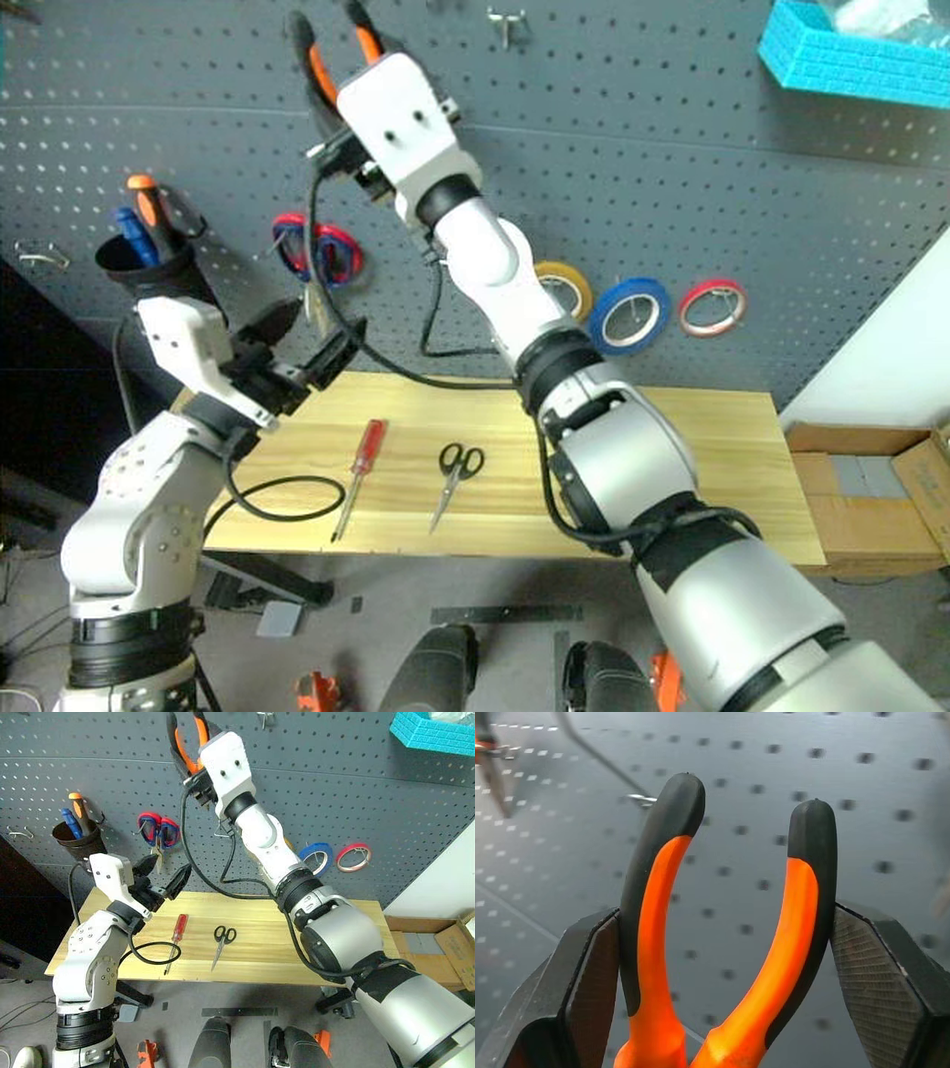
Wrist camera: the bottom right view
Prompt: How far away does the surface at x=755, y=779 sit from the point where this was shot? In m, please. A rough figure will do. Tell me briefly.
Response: The surface at x=755, y=779 has a depth from the camera of 0.19 m.

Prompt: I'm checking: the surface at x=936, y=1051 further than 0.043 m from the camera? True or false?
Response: True

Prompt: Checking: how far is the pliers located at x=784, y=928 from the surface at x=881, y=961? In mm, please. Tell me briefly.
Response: The distance from the pliers located at x=784, y=928 to the surface at x=881, y=961 is 23 mm.

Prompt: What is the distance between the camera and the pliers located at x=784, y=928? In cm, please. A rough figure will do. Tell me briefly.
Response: Measured from the camera, the pliers located at x=784, y=928 is 9 cm away.

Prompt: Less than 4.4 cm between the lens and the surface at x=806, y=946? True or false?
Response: False

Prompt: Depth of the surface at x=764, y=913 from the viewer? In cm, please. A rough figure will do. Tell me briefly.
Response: Measured from the camera, the surface at x=764, y=913 is 17 cm away.

